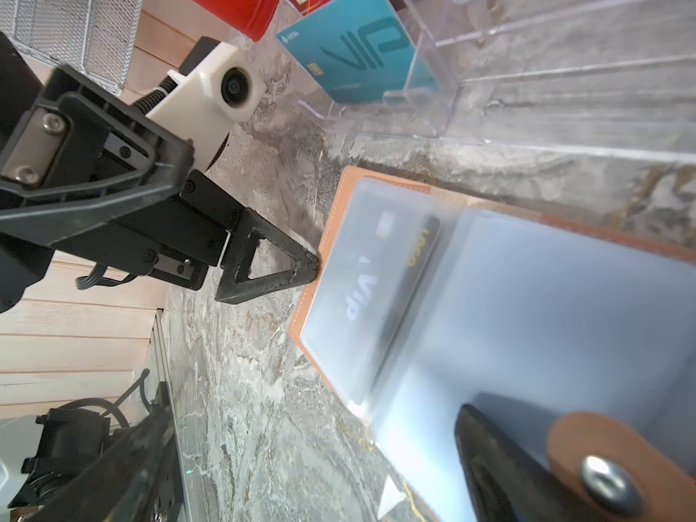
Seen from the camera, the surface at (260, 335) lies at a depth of 23.4 centimeters.
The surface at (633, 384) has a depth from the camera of 7.9 centimeters.
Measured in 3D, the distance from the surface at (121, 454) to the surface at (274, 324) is 15.3 centimeters.
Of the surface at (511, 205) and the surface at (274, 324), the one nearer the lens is the surface at (511, 205).
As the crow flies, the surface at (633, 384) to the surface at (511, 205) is 5.7 centimeters.
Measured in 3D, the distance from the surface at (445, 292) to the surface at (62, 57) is 55.1 centimeters.
